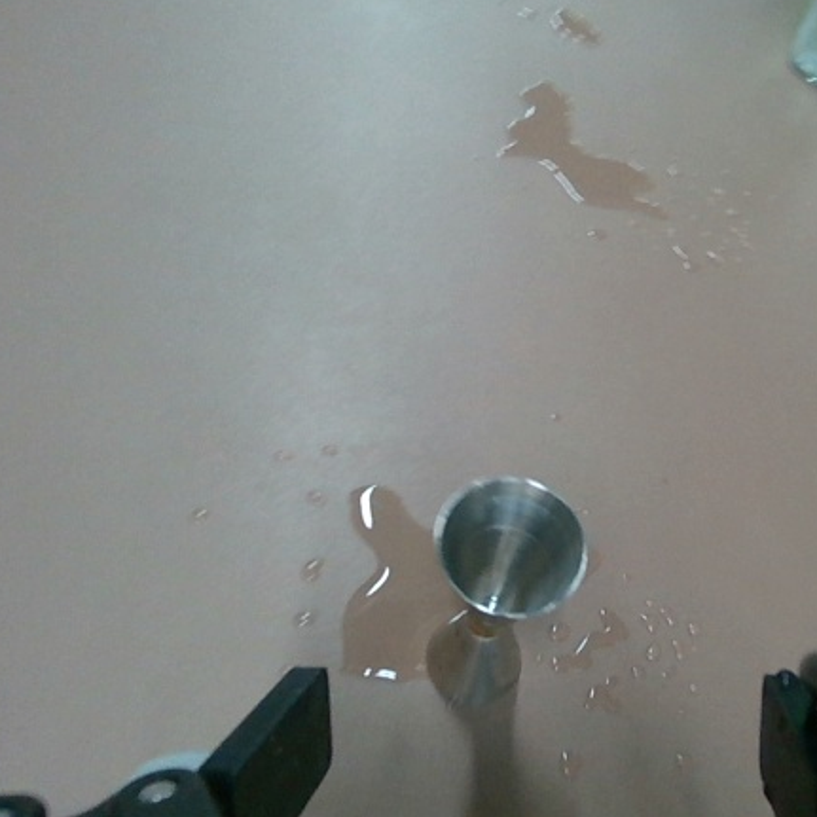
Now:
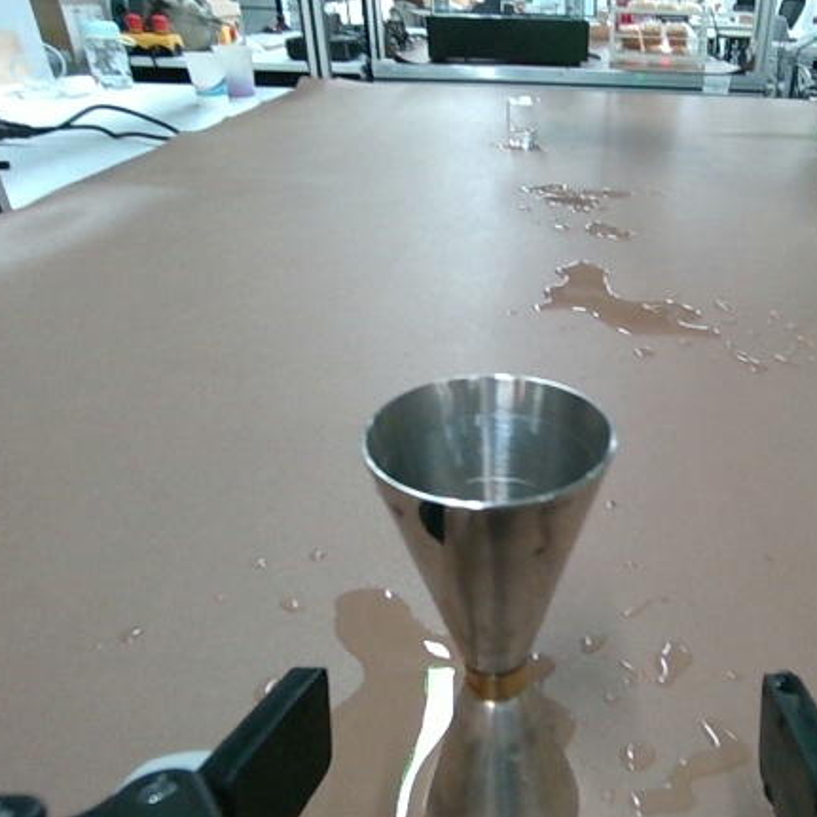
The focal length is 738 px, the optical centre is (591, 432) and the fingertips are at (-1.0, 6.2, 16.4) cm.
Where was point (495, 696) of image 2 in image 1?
[484, 634]
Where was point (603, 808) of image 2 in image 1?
[535, 666]
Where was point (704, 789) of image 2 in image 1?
[598, 656]
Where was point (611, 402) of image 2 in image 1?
[561, 297]
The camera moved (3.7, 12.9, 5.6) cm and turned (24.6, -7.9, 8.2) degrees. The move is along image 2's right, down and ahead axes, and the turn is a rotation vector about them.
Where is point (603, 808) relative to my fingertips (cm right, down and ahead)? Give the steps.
In image 1: (535, 666)
Lens distortion: small
Corrected for the turn = (535, 666) rotated by (-24.6, 7.9, -8.2) degrees = (708, 1101)
Shift in y = 1101 − 808 = 293 px
Pixels from centre = 1101 − 432 = 669 px
Depth = (focal length × move down − pixels from centre × move ahead) ÷ shift = (738 × 12.9 − 669 × 5.6) ÷ 293 = (9520.2 − 3746.4) ÷ 293 = 5773.8 ÷ 293 = 19.7 cm
Right of the camera = (x − centre x) × depth ÷ focal length = (603 − 591) × 19.7 ÷ 738 = 0.3 cm
Down from the camera = (y − centre y) × depth ÷ focal length = (808 − 432) × 19.7 ÷ 738 = 10.0 cm
Offset = (right, down, depth) − fingertips = (0.3, 10.0, 19.7) − (-1.0, 6.2, 16.4) = (1.3, 3.8, 3.3) cm
Between the fingers? no
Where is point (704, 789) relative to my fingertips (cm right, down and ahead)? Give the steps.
In image 1: (598, 656)
Lens distortion: small
Corrected for the turn = (598, 656) rotated by (-24.6, 7.9, -8.2) degrees = (788, 1079)
Shift in y = 1079 − 789 = 290 px
Pixels from centre = 1079 − 432 = 647 px
Depth = (focal length × move down − pixels from centre × move ahead) ÷ shift = (738 × 12.9 − 647 × 5.6) ÷ 290 = (9520.2 − 3623.2) ÷ 290 = 5897 ÷ 290 = 20.3 cm
Right of the camera = (x − centre x) × depth ÷ focal length = (704 − 591) × 20.3 ÷ 738 = 3.1 cm
Down from the camera = (y − centre y) × depth ÷ focal length = (789 − 432) × 20.3 ÷ 738 = 9.8 cm
Offset = (right, down, depth) − fingertips = (3.1, 9.8, 20.3) − (-1.0, 6.2, 16.4) = (4.1, 3.6, 3.9) cm
Between the fingers? no
